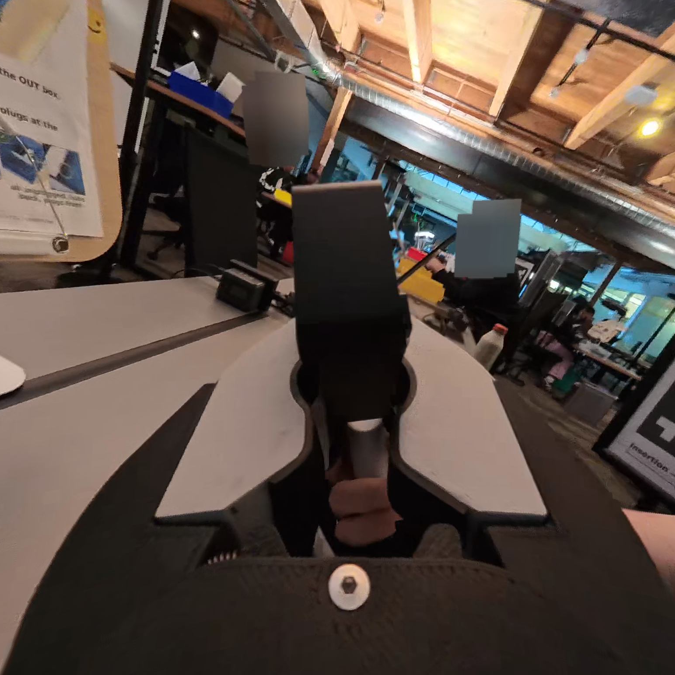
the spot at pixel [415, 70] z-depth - 4.9 m
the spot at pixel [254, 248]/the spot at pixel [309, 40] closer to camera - the spot at pixel [254, 248]
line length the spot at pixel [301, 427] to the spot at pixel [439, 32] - 6.1 m
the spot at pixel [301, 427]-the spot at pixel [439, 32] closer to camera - the spot at pixel [301, 427]
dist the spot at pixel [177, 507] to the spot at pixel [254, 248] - 1.3 m
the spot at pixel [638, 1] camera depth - 1.8 m
